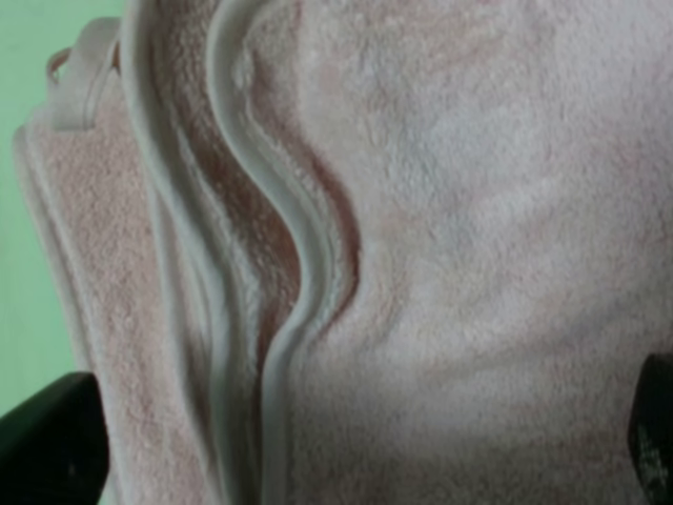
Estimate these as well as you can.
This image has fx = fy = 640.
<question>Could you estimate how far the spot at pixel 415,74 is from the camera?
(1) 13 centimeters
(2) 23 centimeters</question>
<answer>1</answer>
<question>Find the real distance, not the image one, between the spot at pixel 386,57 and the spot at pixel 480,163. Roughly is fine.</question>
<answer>3 centimeters.</answer>
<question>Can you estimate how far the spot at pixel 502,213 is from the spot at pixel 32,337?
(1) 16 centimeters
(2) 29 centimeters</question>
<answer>1</answer>
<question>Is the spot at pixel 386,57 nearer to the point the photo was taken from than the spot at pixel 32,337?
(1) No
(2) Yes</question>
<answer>2</answer>
